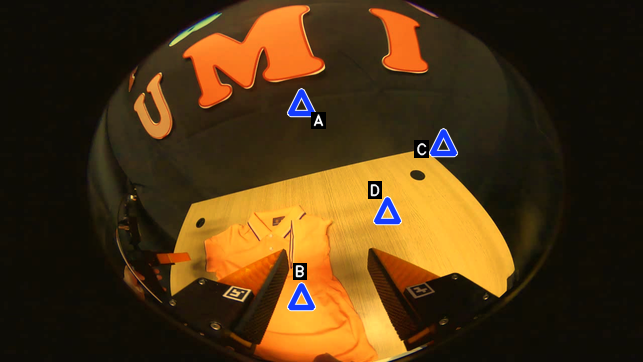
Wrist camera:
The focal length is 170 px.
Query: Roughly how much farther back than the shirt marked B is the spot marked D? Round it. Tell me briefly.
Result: The spot marked D is 0.15 m farther back.
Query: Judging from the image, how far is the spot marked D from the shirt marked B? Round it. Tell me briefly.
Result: Roughly 0.32 m in a straight line.
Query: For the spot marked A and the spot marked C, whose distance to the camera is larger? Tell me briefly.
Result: I think the spot marked C.
